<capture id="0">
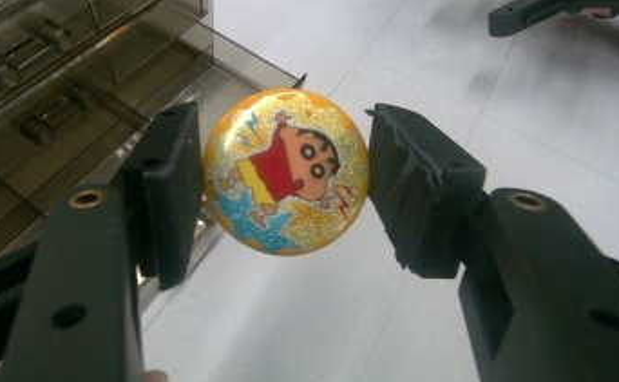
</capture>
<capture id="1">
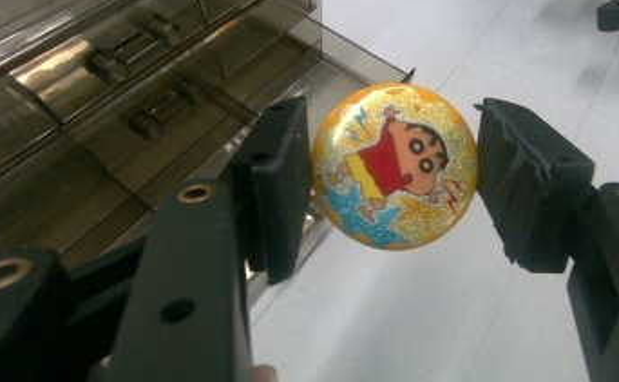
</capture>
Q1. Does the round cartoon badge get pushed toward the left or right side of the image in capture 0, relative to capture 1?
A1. left

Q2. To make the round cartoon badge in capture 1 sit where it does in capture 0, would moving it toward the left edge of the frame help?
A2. yes

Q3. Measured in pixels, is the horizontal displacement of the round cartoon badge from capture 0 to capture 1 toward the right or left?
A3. right

